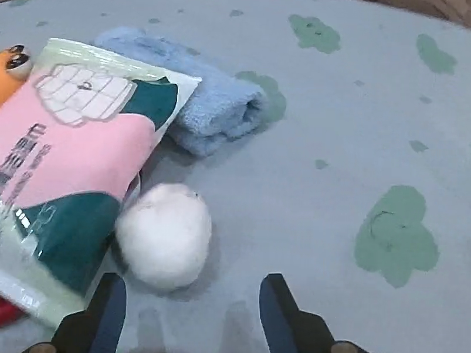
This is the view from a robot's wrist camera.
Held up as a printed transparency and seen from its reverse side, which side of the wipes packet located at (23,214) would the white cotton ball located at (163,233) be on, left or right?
left
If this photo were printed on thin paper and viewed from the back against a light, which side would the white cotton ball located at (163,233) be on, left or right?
right
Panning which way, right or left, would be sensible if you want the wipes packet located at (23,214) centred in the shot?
left
